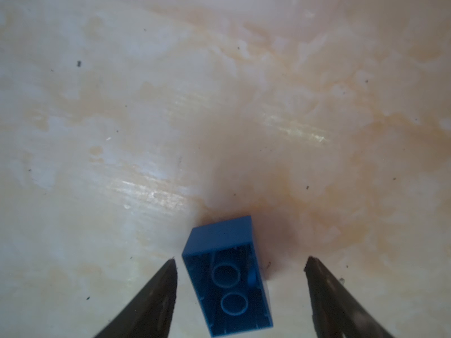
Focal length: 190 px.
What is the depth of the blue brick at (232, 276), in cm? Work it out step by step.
Physical span: about 3.1 cm
Edges: (192, 285), (260, 271)
Span in the image = sqrt((260 - 192)^2 + (285 - 271)^2) = 69 px
Depth = focal length * physical span / span in the image = 190 * 3.1 / 69 = 8.5 cm
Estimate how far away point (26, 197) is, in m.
0.10
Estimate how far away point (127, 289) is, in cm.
11.6
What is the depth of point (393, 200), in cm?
10.0
